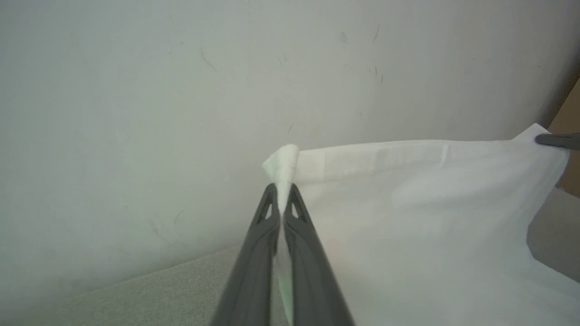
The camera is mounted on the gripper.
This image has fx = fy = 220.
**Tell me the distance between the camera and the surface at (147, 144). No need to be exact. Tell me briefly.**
29 cm.

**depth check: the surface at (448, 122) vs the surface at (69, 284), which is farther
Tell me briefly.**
The surface at (448, 122) is further.

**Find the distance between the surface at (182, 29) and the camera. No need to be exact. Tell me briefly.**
Approximately 24 cm.

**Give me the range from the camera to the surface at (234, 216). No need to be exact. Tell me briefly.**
The depth is 39 cm.

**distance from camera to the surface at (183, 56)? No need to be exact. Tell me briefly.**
Estimated at 25 cm.

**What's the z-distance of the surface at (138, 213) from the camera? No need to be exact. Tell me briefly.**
Maybe 33 cm.

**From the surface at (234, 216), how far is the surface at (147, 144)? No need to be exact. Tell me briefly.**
About 18 cm apart.

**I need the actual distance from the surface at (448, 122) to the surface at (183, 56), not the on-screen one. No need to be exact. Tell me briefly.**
53 cm

